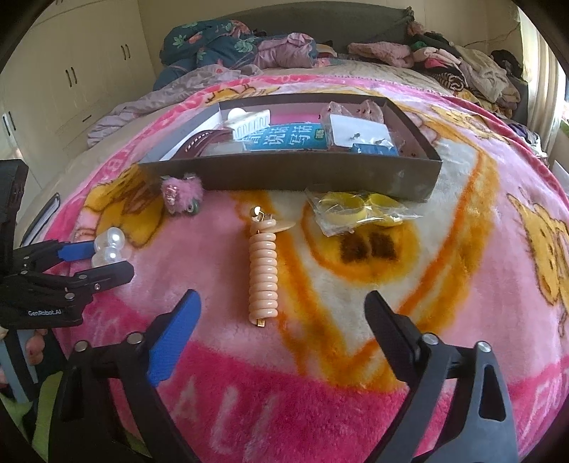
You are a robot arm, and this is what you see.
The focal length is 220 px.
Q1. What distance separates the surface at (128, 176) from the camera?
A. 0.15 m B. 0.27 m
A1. B. 0.27 m

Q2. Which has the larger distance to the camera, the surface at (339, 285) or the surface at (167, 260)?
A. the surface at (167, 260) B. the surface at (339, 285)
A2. A. the surface at (167, 260)

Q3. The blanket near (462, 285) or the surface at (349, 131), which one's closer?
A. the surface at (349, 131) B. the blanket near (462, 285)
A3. B. the blanket near (462, 285)

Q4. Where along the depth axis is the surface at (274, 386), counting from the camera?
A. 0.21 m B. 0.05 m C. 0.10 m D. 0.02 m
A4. C. 0.10 m

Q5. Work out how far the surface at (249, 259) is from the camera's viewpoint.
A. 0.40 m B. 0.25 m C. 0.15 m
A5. C. 0.15 m

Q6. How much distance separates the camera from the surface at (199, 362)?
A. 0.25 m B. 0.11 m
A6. B. 0.11 m

